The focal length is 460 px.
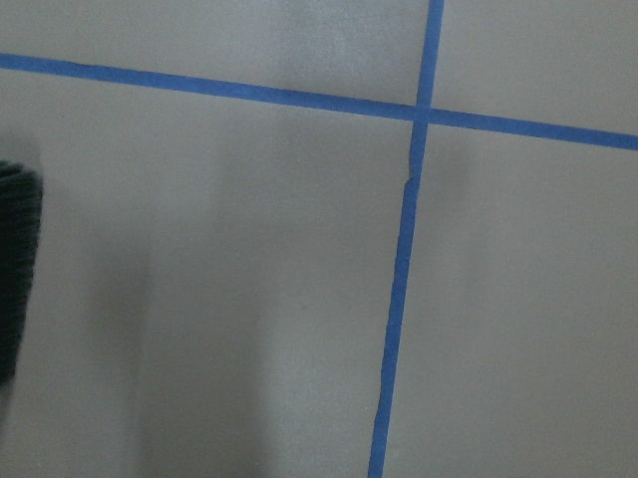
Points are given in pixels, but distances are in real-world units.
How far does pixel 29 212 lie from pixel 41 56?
0.341 ft

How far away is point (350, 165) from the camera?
309 millimetres

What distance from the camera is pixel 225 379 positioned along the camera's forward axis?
1.022ft

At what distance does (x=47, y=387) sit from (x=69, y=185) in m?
0.137

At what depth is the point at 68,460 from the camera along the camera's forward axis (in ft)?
1.018

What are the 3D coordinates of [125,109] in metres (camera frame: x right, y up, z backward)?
(-0.129, 0.085, -0.305)

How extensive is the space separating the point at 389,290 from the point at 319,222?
0.066m

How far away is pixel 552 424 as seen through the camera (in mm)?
317

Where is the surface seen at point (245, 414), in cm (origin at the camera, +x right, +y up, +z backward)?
(-5.0, -12.0, -31.2)

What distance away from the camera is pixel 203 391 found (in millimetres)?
311

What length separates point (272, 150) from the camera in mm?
308

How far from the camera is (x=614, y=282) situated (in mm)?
316

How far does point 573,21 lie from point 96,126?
328 mm

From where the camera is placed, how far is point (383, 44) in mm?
307

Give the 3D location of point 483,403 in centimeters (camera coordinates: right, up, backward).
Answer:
(11.2, -11.4, -31.5)

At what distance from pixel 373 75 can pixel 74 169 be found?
20.9cm

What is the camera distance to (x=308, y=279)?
1.020 feet

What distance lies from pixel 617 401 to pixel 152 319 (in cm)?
32.4
